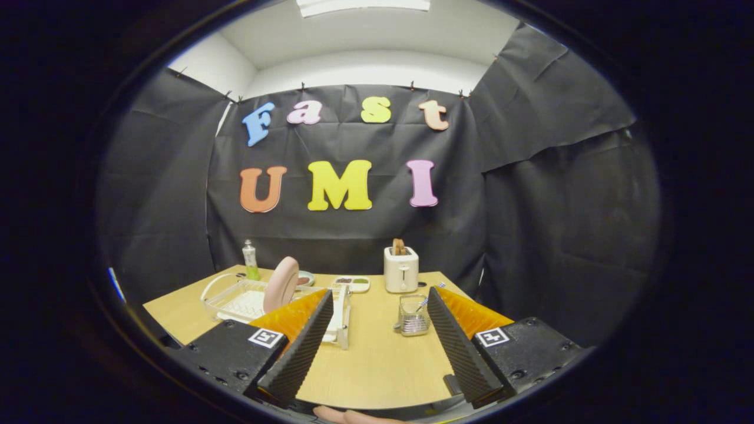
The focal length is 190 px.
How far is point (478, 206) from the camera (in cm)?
104.3
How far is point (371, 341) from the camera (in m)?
0.365
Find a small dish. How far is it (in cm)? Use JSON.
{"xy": [305, 277], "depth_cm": 76.9}
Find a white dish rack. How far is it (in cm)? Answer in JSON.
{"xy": [235, 301], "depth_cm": 42.4}
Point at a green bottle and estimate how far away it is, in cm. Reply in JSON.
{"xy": [251, 261], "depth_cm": 66.7}
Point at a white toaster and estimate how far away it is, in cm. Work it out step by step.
Pixel: (401, 269)
Opposite edges: (383, 269), (417, 269)
Apparent size = 417 - 383 = 34 px
Actual size ≈ 12.5 cm
Distance = focal length * actual size / apparent size = 190 * 12.5 / 34 = 69.9 cm
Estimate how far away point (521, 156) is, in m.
0.664
